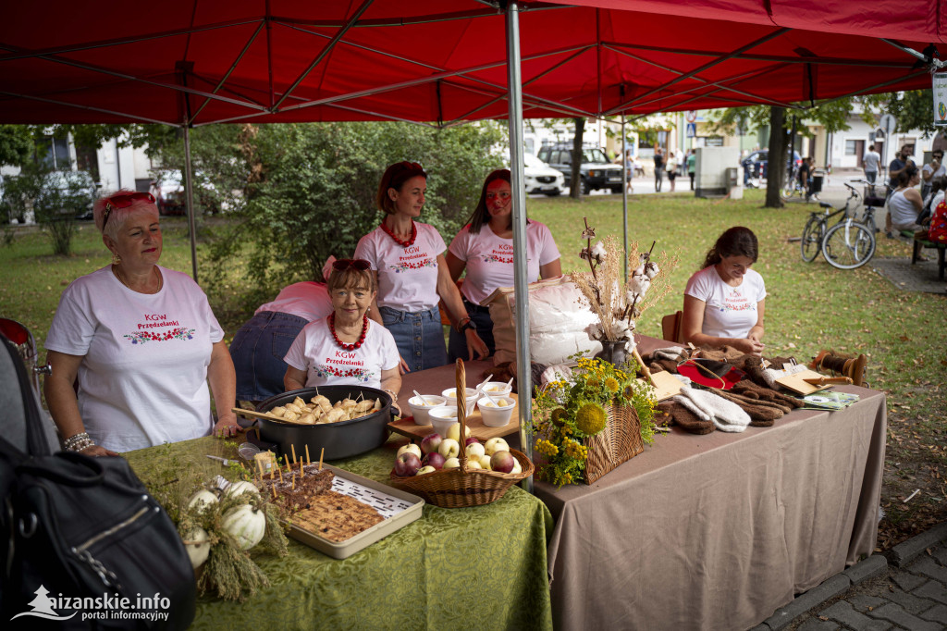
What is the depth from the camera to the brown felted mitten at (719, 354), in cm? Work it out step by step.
Opposite edges: (699, 348), (744, 358)
Real span across the view ≈ 22.2 cm
Apparent span = √((744 − 699)² + (358 − 348)²) = 46 px
Focal length ≈ 720 px
Depth = focal length × real span / apparent span = 720 × 22.2 / 46 = 347.5 cm
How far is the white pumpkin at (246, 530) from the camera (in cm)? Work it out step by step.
Opposite edges: (244, 504), (244, 550)
Real span across the view ≈ 10.6 cm
Apparent span = 550 − 504 = 46 px
Depth = focal length × real span / apparent span = 720 × 10.6 / 46 = 165.9 cm
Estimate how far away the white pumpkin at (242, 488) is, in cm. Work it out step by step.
Opposite edges: (225, 492), (256, 486)
Real span across the view ≈ 7.4 cm
Apparent span = √((256 − 225)² + (492 − 486)²) = 32 px
Depth = focal length × real span / apparent span = 720 × 7.4 / 32 = 166.5 cm
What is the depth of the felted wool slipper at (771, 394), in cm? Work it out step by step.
Opposite edges: (734, 385), (804, 403)
Real span across the view ≈ 29.9 cm
Apparent span = √((804 − 734)² + (403 − 385)²) = 72 px
Depth = focal length × real span / apparent span = 720 × 29.9 / 72 = 299.0 cm
